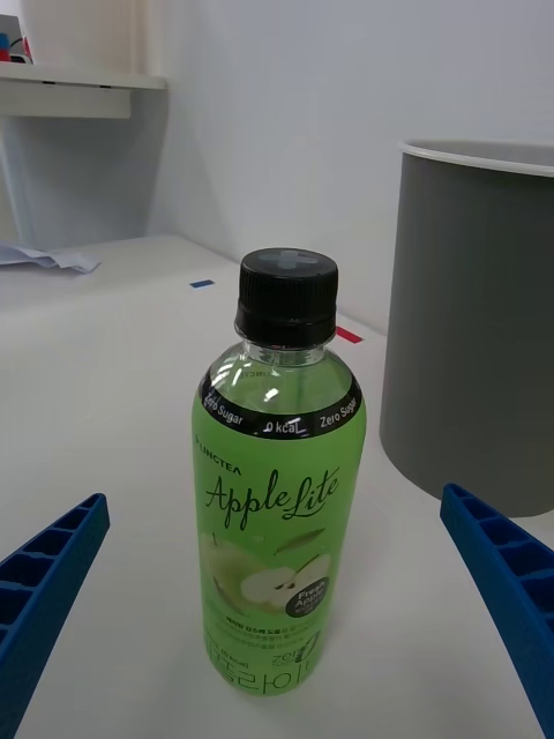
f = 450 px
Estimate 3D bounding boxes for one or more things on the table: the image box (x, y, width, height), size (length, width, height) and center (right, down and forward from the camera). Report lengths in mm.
green plastic bottle: [193, 249, 173, 446]; [54, 37, 207]; [-2, 63, 178] mm

